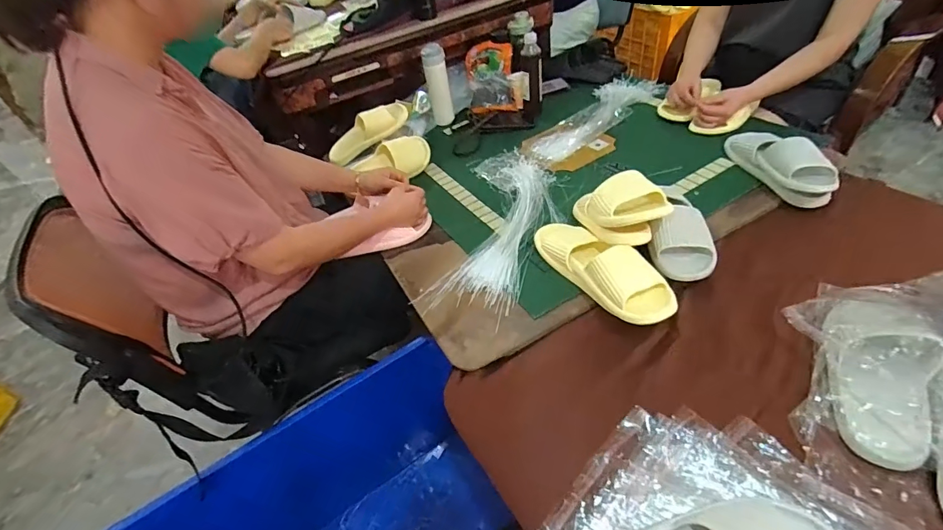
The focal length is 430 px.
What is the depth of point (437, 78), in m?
1.267
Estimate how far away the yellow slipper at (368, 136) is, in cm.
121.5
